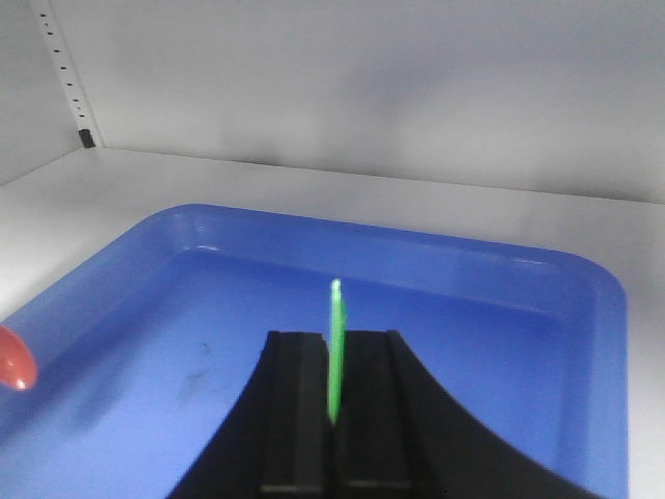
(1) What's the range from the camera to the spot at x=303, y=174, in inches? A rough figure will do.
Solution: about 20 in
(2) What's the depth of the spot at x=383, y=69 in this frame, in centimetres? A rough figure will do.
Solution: about 44 cm
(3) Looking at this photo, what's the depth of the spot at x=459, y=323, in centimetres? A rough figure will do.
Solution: about 30 cm
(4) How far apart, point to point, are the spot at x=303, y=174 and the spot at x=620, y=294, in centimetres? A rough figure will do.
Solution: about 32 cm
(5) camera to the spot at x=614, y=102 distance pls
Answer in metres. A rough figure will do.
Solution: about 0.38 m
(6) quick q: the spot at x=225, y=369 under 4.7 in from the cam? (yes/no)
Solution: no
